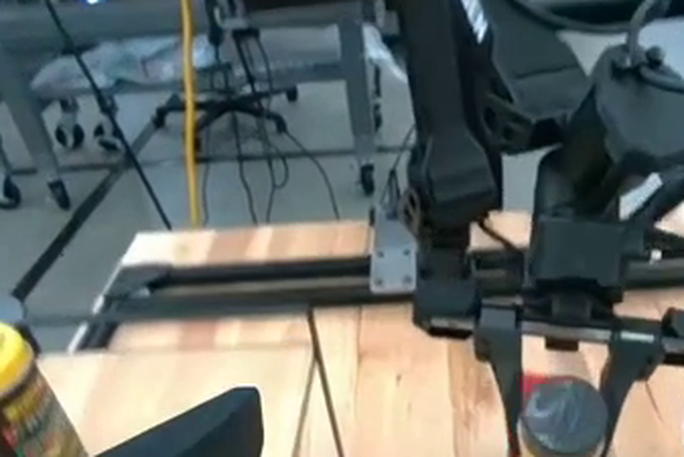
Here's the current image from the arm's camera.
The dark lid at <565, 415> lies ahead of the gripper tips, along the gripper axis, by 20.6 centimeters.
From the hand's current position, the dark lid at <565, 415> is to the right.
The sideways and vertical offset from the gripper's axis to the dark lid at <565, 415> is 6.3 centimeters to the right and 11.8 centimeters down.
